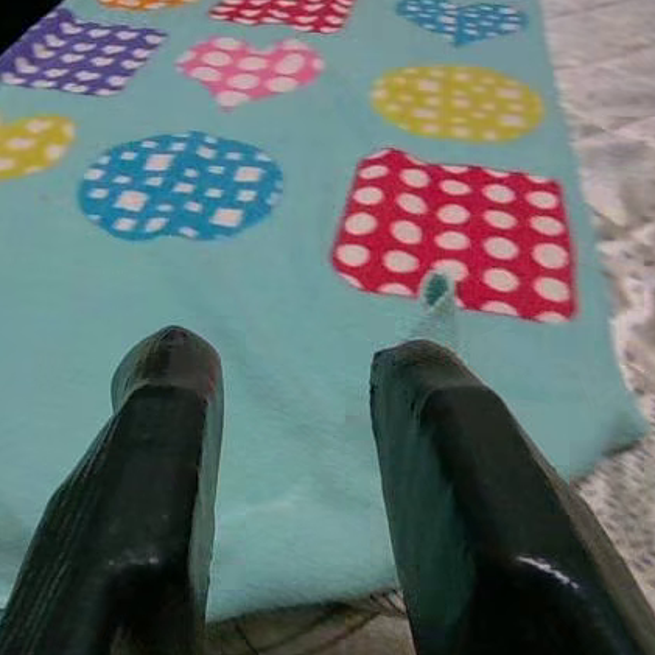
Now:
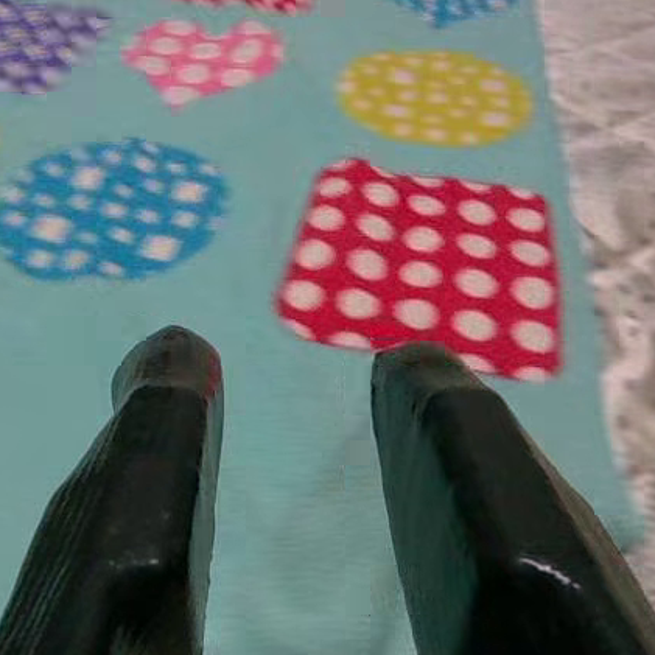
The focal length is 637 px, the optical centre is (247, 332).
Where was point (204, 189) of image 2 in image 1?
[261, 172]
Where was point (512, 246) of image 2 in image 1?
[531, 220]
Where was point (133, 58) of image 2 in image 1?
[188, 68]
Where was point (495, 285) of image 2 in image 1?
[517, 250]
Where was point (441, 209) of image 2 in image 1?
[467, 190]
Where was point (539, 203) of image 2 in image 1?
[553, 187]
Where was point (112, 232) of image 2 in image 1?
[184, 204]
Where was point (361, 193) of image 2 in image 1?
[398, 177]
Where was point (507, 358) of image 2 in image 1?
[529, 305]
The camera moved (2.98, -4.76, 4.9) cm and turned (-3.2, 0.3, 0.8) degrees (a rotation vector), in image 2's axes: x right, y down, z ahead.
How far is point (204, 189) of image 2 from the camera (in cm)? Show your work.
In image 1: (261, 172)
Lens distortion: small
Without the rotation = (261, 172) rotated by (3.2, -0.3, -0.8) degrees = (255, 133)
Disparity in y = 133 - 189 = -56 px
Pixels from centre = 133 - 332 = -199 px
Depth = (focal length × move down - pixels from centre × move ahead) / disparity = (637 × (-4.76) - (-199) × 4.9) / (-56) = (-3032.12 - (-975.1)) / (-56) = -2057.02 / (-56) = 36.7 cm
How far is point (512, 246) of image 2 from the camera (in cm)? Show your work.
In image 1: (531, 220)
Lens distortion: small
Without the rotation = (531, 220) rotated by (3.2, -0.3, -0.8) degrees = (528, 179)
Disparity in y = 179 - 246 = -67 px
Pixels from centre = 179 - 332 = -153 px
Depth = (focal length × move down - pixels from centre × move ahead) / disparity = (637 × (-4.76) - (-153) × 4.9) / (-67) = (-3032.12 - (-749.7)) / (-67) = -2282.42 / (-67) = 34.1 cm
